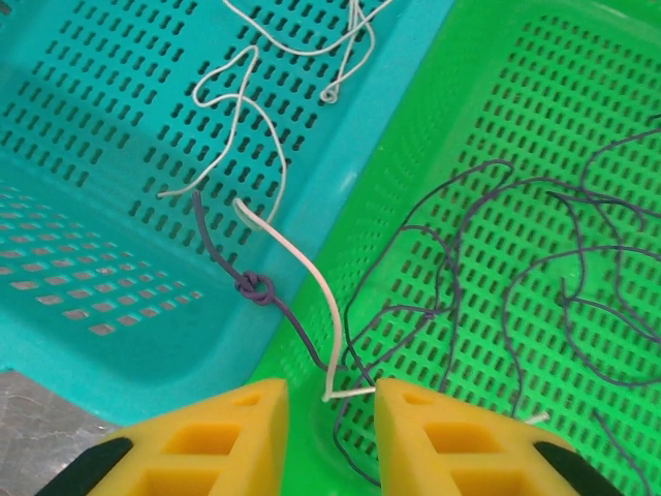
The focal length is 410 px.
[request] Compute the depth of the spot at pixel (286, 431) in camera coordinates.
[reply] The spot at pixel (286, 431) sits 9.9 cm from the camera.
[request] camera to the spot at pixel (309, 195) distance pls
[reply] The z-distance from the camera to the spot at pixel (309, 195) is 11.8 cm.
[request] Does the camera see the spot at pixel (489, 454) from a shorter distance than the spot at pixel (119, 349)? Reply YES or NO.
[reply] YES.
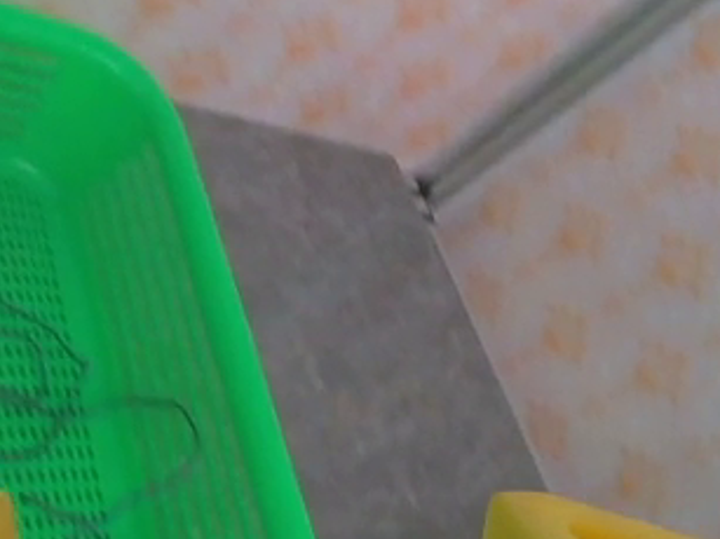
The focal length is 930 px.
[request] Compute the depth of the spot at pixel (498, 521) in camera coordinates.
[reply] The spot at pixel (498, 521) sits 9.4 cm from the camera.
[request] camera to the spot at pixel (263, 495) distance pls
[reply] The z-distance from the camera to the spot at pixel (263, 495) is 45.0 cm.
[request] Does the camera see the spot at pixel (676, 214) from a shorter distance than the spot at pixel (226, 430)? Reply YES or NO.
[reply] NO.
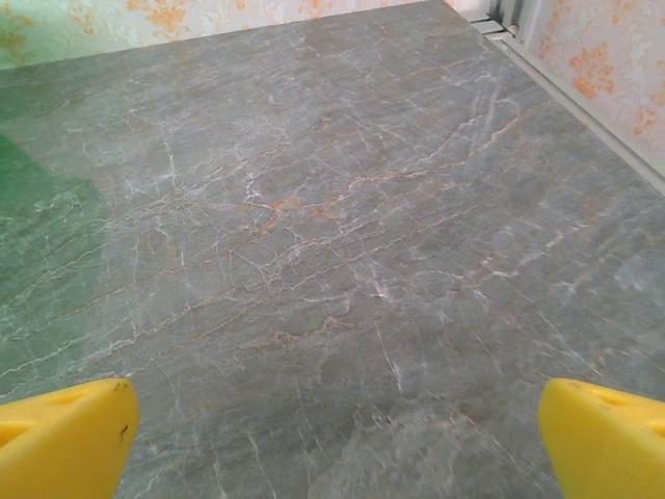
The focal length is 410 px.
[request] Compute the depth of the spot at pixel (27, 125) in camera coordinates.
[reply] The spot at pixel (27, 125) sits 31.1 cm from the camera.
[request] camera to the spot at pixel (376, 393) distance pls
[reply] The z-distance from the camera to the spot at pixel (376, 393) is 16.3 cm.
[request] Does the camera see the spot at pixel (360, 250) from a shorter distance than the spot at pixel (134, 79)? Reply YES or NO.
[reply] YES.
